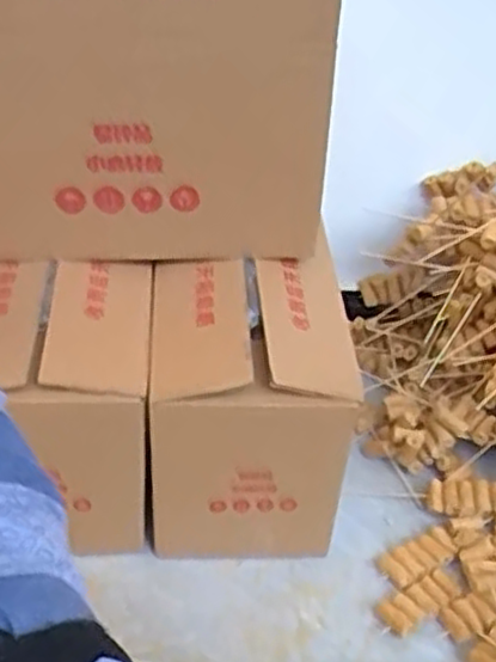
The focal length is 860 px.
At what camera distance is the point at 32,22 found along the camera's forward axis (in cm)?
74.7

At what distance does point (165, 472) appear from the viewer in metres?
0.831

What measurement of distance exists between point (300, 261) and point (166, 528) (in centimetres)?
31.1

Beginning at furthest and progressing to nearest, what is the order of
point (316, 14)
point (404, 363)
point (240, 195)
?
1. point (404, 363)
2. point (240, 195)
3. point (316, 14)

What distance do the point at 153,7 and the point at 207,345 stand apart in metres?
0.300

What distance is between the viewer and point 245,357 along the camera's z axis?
30.91 inches

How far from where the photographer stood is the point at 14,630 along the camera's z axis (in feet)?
0.901

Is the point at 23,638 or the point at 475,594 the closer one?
the point at 23,638

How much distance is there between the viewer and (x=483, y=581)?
0.890 meters

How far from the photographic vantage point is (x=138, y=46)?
2.453 feet

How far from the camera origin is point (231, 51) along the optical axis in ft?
2.455

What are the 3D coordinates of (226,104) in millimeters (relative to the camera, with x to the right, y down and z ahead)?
(-19, -205, 781)

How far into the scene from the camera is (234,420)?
776 mm

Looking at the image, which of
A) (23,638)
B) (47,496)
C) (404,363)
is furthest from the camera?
(404,363)

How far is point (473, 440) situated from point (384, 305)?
252 millimetres

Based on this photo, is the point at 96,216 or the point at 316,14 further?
the point at 96,216

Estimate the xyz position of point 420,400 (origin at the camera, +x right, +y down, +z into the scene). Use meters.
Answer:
(0.212, 0.086, 1.045)

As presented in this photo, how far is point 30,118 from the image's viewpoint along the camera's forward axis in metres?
0.797

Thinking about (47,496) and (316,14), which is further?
(316,14)

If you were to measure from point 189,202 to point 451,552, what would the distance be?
1.531 feet

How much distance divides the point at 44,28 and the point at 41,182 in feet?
0.473

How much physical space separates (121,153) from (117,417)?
0.813 feet

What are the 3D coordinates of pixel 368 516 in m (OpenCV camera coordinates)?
(0.143, 0.221, 1.007)
